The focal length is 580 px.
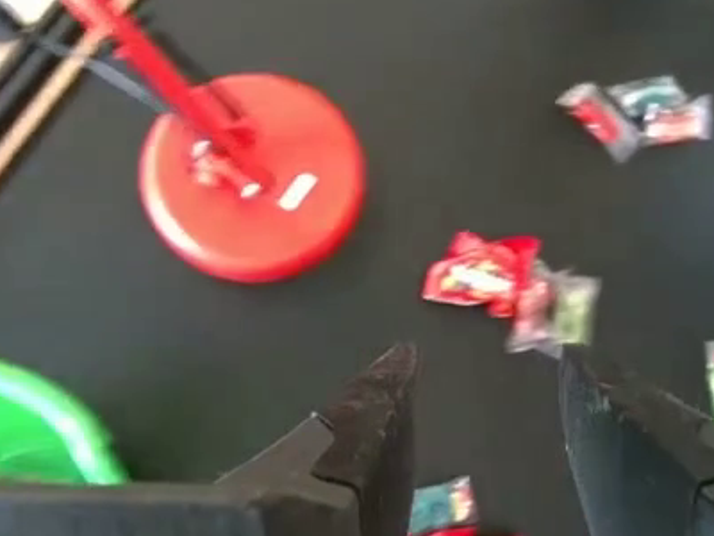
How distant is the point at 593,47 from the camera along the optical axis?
0.496 meters

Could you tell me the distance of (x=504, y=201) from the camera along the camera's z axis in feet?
1.496

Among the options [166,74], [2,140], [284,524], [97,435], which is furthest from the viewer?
[2,140]

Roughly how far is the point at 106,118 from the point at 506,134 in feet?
0.985

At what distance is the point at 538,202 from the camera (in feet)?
1.504

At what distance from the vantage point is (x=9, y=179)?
422 millimetres

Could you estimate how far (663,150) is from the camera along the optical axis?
1.580ft

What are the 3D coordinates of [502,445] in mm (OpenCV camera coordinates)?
(107, 131, 414)

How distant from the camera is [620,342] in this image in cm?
44.0

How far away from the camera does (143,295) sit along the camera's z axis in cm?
41.4

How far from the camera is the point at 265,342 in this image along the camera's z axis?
16.35 inches

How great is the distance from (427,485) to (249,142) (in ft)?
0.847

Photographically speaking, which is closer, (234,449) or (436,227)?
(234,449)

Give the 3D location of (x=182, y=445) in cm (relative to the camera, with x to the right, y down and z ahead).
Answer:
(-11.1, 11.6, 39.6)

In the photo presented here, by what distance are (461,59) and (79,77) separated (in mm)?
288

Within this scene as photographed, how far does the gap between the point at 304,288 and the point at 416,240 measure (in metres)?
0.092

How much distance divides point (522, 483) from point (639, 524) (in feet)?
1.229

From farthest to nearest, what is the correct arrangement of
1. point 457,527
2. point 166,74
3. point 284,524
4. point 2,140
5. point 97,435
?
point 2,140 → point 457,527 → point 166,74 → point 97,435 → point 284,524

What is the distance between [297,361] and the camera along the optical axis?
0.414 meters

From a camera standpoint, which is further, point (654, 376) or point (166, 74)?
point (654, 376)

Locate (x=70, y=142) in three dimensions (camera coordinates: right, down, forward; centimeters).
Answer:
(-19.5, -8.7, 43.2)

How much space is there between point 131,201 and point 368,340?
191 mm
